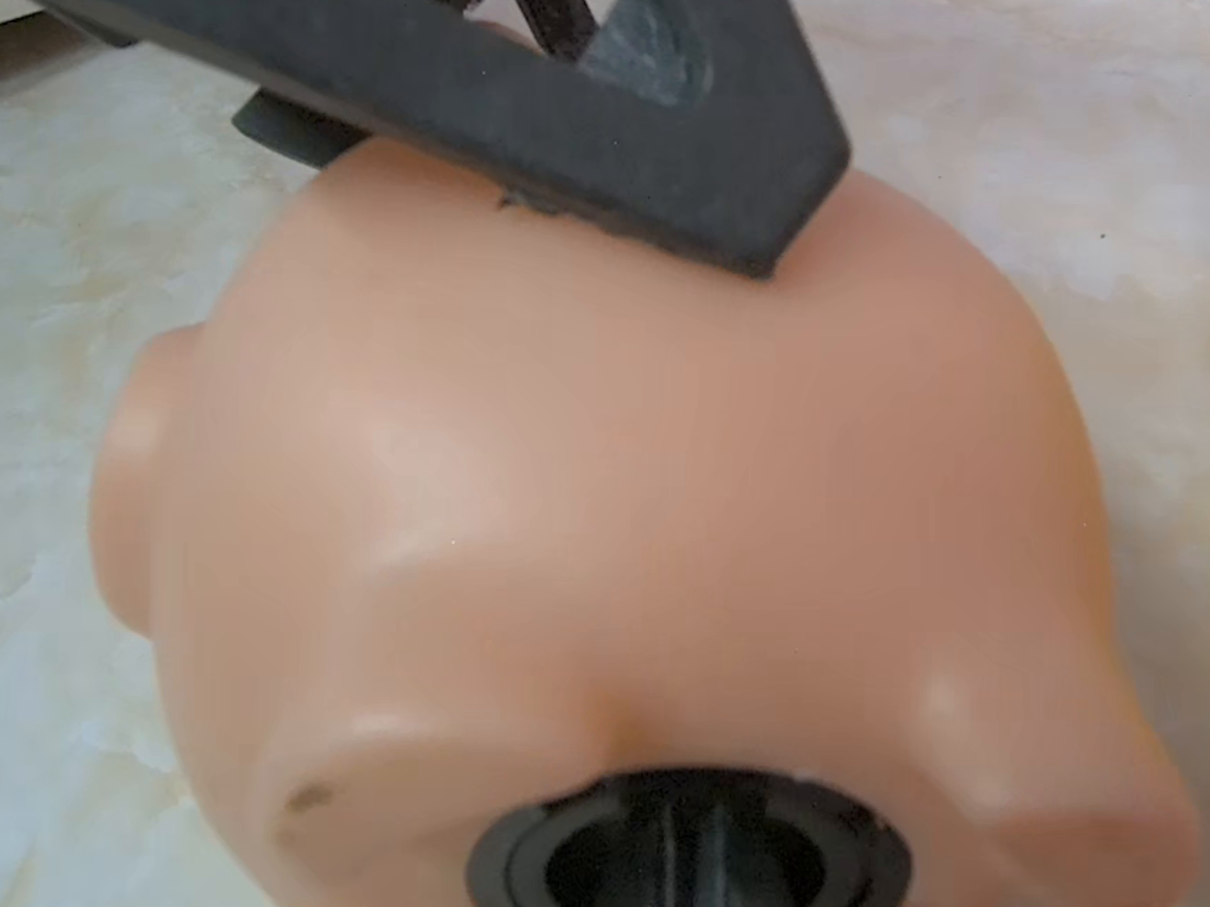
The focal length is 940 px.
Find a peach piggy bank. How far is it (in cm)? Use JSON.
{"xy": [540, 512], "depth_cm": 7.7}
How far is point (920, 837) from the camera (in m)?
0.086
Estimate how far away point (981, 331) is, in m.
0.095
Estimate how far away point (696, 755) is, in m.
0.081
